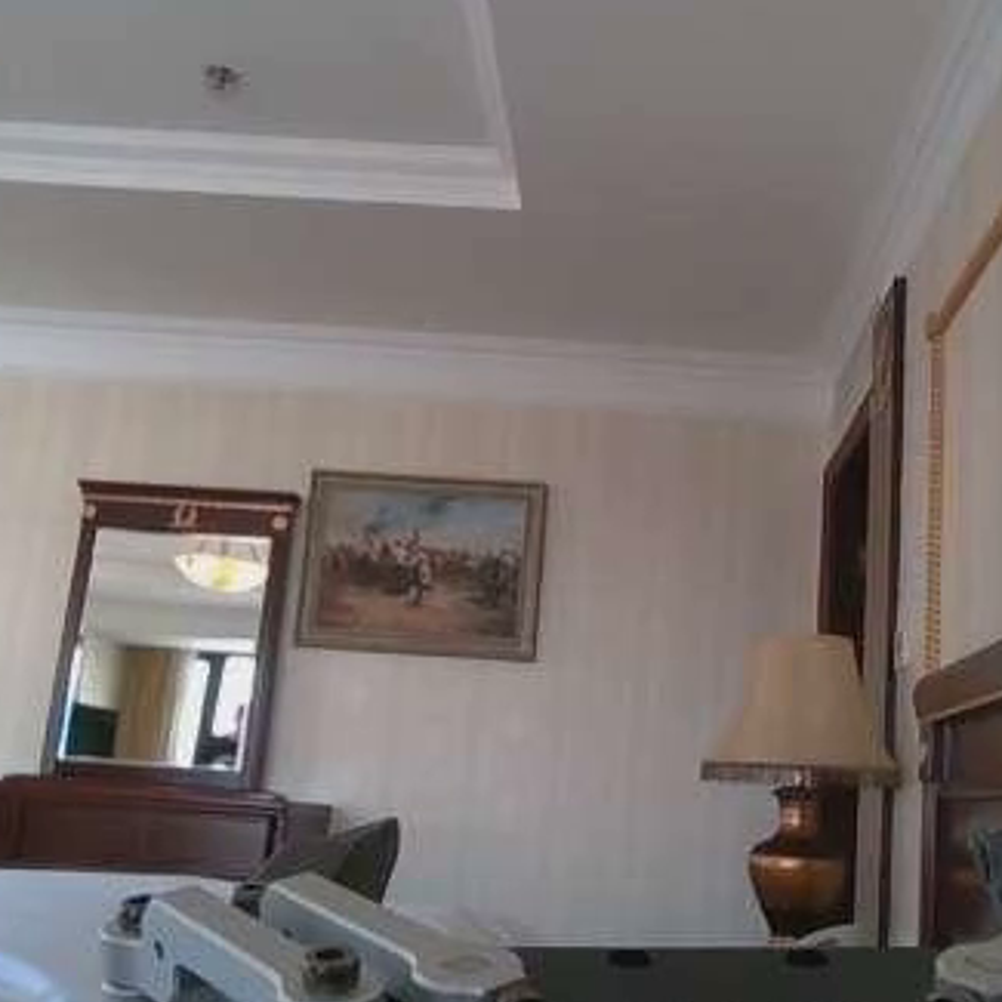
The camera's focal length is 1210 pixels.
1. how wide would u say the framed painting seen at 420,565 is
0.8 m
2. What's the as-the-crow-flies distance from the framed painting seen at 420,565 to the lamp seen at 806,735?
1.9 m
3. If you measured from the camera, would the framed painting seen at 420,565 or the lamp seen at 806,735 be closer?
the lamp
